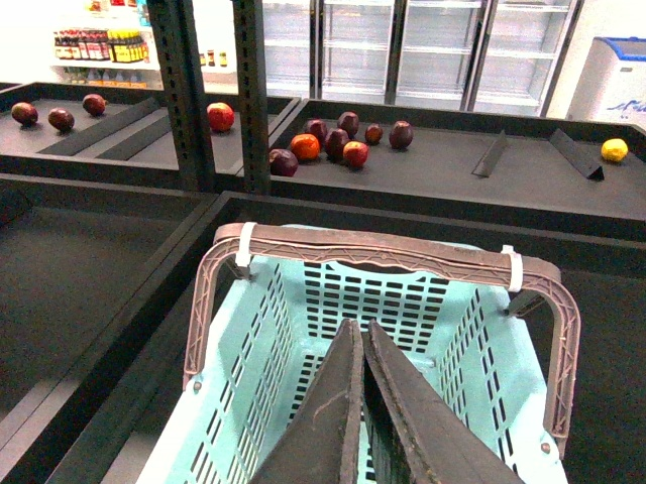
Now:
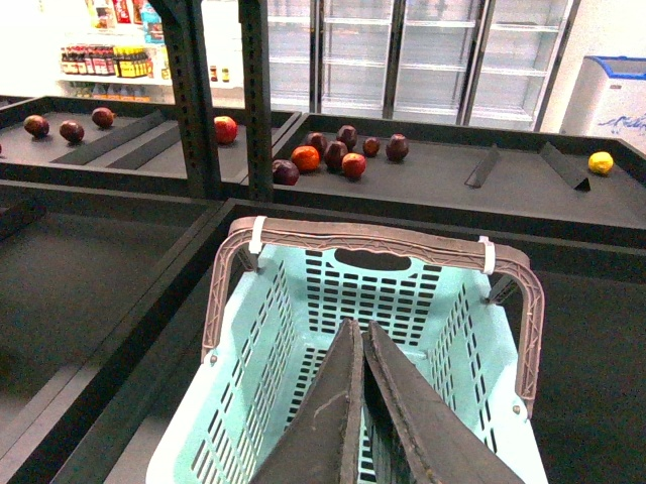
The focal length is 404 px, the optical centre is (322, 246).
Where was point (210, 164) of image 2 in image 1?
[203, 155]
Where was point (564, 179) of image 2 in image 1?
[576, 168]
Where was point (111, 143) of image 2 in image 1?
[102, 132]
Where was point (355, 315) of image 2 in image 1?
[358, 320]
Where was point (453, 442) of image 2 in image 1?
on the gripper
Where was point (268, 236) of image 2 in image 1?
[258, 246]
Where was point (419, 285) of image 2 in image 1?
[427, 290]
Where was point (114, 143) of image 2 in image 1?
[105, 132]
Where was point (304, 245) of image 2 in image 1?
[299, 257]
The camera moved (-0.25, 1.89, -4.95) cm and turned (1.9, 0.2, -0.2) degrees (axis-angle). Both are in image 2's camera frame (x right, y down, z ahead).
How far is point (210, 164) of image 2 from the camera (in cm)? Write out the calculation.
In image 1: (203, 155)
Lens distortion: small
Without the rotation = (203, 155) rotated by (-1.9, -0.2, 0.2) degrees = (203, 168)
Shift in x = 203 - 210 = -7 px, too small to triangulate
Depth by eye ≈ 94.2 cm
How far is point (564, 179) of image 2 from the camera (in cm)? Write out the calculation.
In image 1: (576, 168)
Lens distortion: small
Without the rotation = (576, 168) rotated by (-1.9, -0.2, 0.2) degrees = (573, 183)
Shift in x = 573 - 564 = 9 px, too small to triangulate
Depth by eye ≈ 130.9 cm
